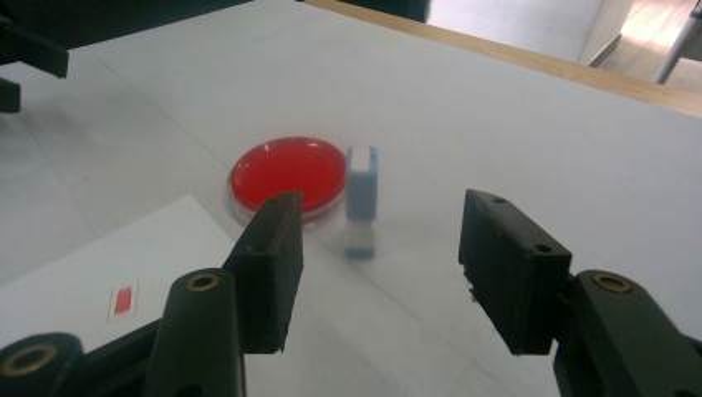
[INFO] the spot at (244, 111) depth estimate: 31.9 cm
[INFO] estimated depth of the spot at (295, 95): 33.9 cm
[INFO] camera range to the spot at (58, 148): 28.7 cm
[INFO] farther target (the spot at (663, 100), the spot at (378, 182)): the spot at (663, 100)
[INFO] camera-nearest of the spot at (360, 310) and the spot at (345, 113): the spot at (360, 310)
[INFO] distance the spot at (378, 182) to the spot at (663, 100): 31.4 cm
